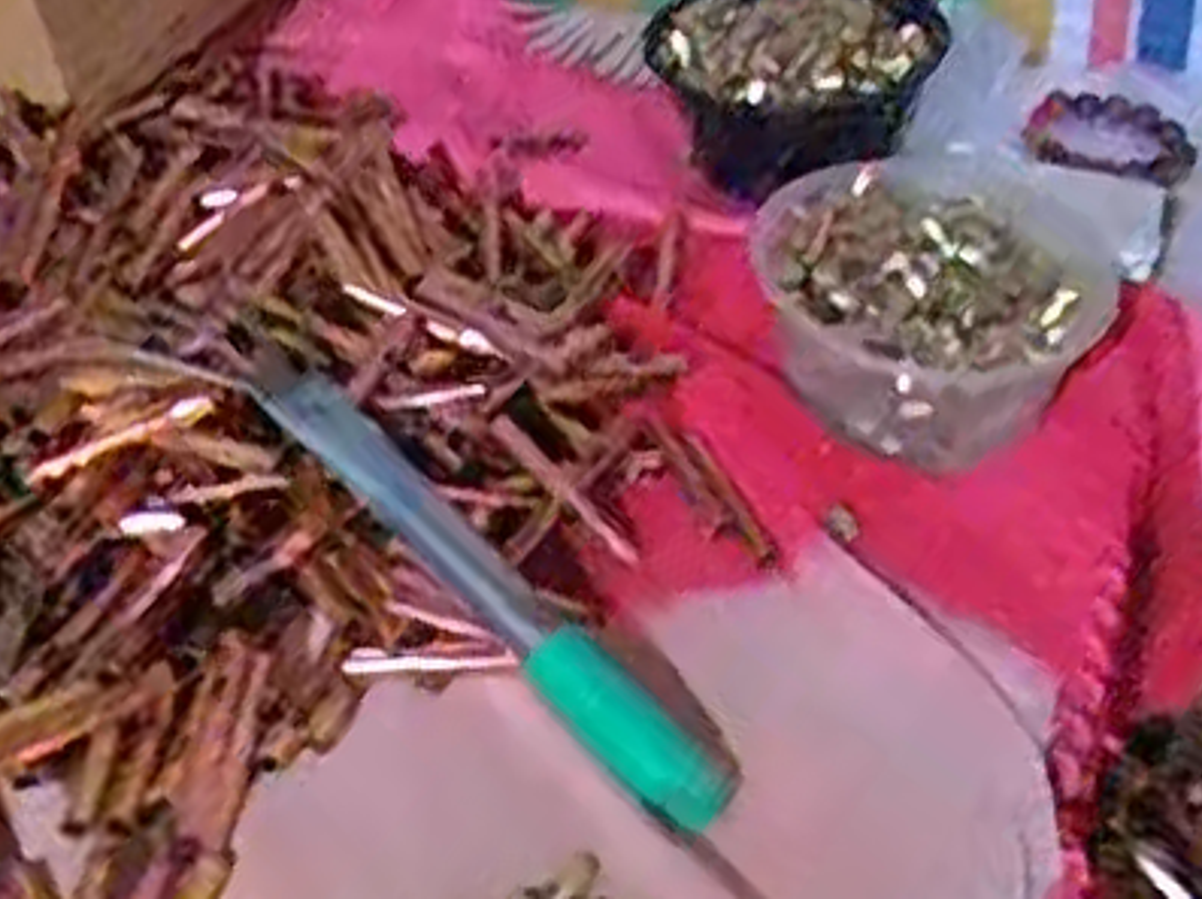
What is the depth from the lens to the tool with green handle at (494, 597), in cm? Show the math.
Opposite edges: (257, 372), (719, 816)
Real size across the line of sight ≈ 24.3 cm
Size in the image = √((719 − 257)² + (816 − 372)²) = 641 px
Focal length ≈ 1770 px
Depth = focal length × real size / size in the image = 1770 × 24.3 / 641 = 67.1 cm
